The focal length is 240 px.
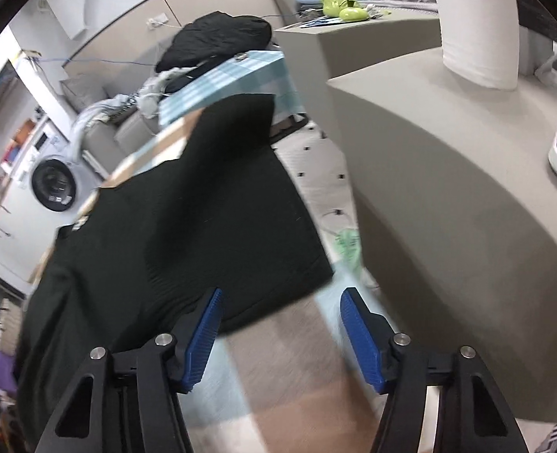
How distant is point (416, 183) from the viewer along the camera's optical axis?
16.4cm

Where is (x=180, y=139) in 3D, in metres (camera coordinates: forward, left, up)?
(0.391, 0.178, 0.159)

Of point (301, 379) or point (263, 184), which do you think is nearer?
point (301, 379)

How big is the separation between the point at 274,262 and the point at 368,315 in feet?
0.276

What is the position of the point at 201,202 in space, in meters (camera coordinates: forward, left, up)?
(0.217, 0.072, 0.023)

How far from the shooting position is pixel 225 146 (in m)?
0.224

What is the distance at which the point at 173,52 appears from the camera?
1351mm

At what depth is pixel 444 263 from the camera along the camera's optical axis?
0.177 m

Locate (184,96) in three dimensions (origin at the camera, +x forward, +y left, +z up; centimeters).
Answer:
(103.3, 48.5, 67.2)

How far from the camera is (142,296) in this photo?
182mm

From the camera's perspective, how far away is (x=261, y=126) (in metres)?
0.236

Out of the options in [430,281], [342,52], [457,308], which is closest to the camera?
[457,308]

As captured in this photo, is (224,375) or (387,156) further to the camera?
(387,156)

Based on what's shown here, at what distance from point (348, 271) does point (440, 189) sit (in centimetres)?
8.8

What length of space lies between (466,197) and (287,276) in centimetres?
12.9

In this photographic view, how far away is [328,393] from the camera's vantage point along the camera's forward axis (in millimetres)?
110

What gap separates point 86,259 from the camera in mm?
261

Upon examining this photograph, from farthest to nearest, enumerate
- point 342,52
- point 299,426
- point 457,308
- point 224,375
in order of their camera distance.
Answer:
point 342,52 → point 457,308 → point 224,375 → point 299,426

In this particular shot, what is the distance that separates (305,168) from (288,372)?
895 mm

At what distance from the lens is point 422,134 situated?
12.5 cm

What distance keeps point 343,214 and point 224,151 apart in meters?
0.601

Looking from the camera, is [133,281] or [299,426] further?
[133,281]

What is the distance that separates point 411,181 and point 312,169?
0.791 meters
